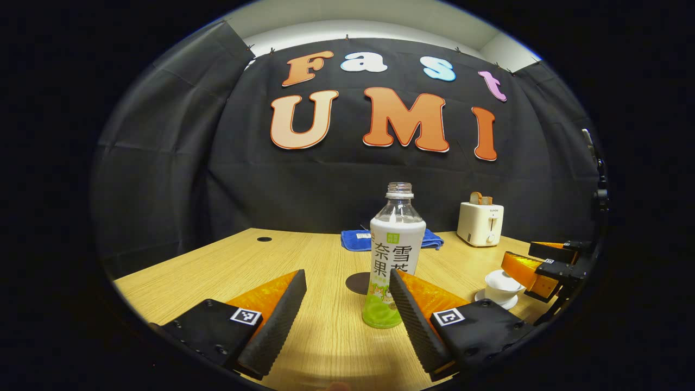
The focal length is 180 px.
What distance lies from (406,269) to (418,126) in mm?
690

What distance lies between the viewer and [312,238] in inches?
24.95

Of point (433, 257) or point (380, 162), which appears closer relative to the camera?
point (433, 257)

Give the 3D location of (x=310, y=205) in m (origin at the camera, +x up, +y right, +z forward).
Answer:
(-0.030, -0.146, 0.683)

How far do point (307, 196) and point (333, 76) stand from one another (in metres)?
0.67

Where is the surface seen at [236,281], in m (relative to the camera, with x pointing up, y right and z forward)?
(-0.201, -0.236, 0.276)

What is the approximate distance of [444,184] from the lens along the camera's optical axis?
25.31 inches

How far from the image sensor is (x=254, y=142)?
26.81 inches

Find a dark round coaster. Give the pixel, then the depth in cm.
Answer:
(357, 283), 31.9 cm

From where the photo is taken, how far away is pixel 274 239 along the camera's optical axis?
0.59 m

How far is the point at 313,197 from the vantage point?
26.80 inches

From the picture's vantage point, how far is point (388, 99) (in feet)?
2.10

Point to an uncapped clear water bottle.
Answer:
[392,255]

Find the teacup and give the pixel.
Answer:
(500, 288)

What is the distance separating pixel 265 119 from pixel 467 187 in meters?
0.98

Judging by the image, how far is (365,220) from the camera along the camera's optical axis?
0.68 metres

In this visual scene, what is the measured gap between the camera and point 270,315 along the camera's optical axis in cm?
6.9

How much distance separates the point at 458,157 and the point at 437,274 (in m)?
0.56

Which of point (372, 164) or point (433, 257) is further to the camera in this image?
point (372, 164)

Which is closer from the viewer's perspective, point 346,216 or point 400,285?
point 400,285
